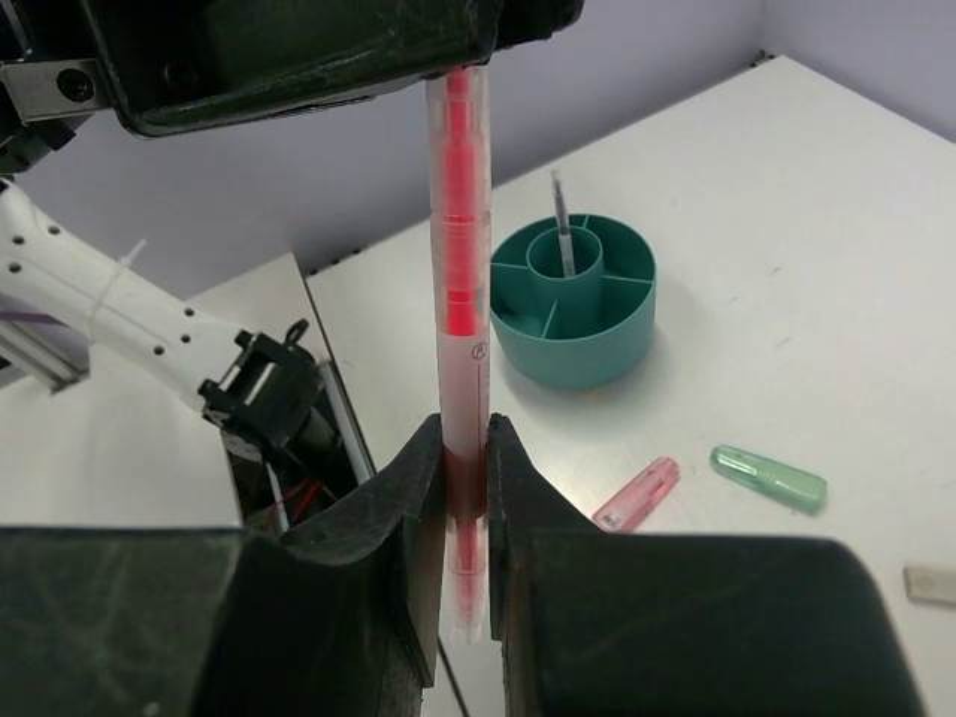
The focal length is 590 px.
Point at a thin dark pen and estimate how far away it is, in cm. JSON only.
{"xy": [563, 224], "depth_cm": 49.2}
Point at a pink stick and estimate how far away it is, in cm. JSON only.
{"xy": [637, 495], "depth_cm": 46.4}
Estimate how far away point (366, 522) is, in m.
0.081
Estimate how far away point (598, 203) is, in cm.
68.3
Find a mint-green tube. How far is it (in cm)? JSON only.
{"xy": [768, 477], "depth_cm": 45.0}
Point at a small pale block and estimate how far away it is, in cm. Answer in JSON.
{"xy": [929, 583], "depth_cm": 38.6}
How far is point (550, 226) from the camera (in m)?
0.552
